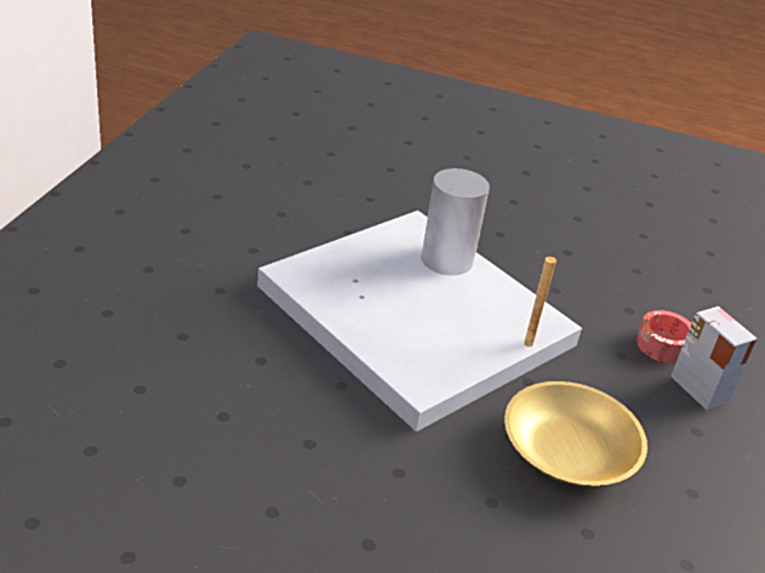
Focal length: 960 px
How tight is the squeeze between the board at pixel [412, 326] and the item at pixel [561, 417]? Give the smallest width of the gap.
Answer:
Around 23 mm.
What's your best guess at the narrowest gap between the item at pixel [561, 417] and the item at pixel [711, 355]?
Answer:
Around 68 mm.
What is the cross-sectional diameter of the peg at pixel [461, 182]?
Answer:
Around 40 mm.
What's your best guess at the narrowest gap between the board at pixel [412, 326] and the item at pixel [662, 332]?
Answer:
Around 46 mm.
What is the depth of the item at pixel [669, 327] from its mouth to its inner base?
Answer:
Around 15 mm.
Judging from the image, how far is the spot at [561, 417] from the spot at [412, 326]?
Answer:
Around 116 mm.
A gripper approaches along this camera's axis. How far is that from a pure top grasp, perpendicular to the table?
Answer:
Around 54°.
